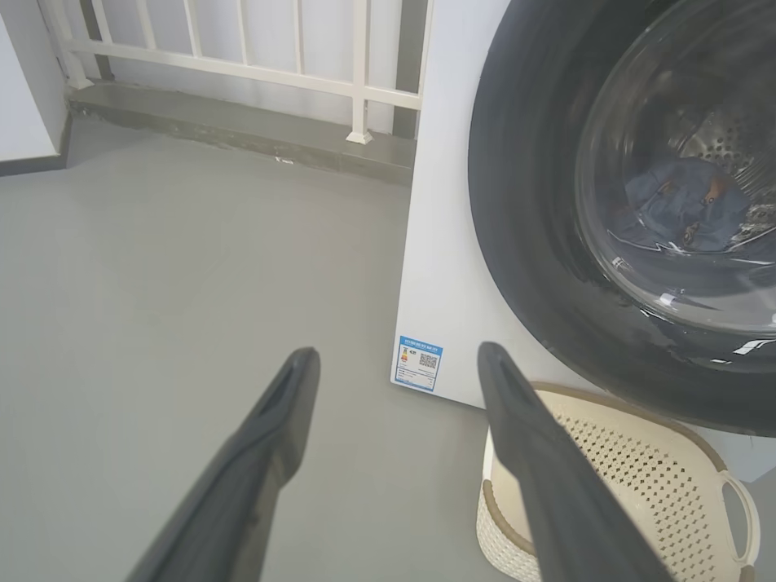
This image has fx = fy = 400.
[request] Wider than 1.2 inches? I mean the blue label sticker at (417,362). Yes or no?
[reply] Yes
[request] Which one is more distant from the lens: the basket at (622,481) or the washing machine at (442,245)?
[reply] The basket, I'd say.
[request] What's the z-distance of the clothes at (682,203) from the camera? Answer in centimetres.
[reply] About 47.0 centimetres.
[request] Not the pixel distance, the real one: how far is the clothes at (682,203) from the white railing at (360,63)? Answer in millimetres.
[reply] Around 829 millimetres, point to point.
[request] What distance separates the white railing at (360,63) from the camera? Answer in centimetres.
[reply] 99.0 centimetres, roughly.
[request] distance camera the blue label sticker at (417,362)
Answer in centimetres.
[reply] I'd estimate 58.0 centimetres.
